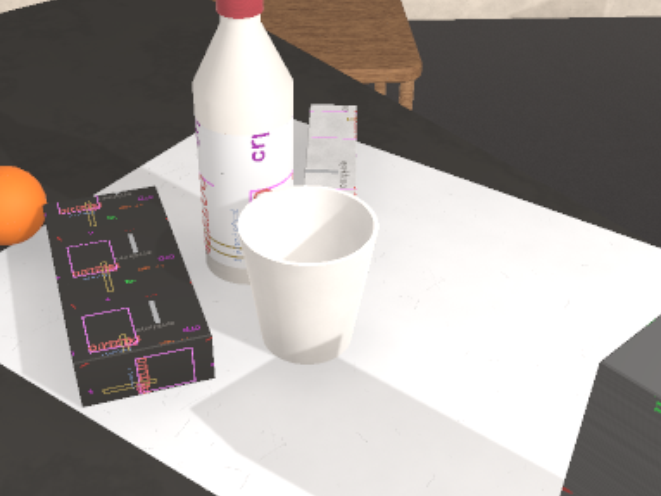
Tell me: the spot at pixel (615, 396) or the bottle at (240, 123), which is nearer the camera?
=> The spot at pixel (615, 396).
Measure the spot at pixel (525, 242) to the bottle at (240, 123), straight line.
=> 0.260 m.
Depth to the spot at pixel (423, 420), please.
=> 0.564 m.
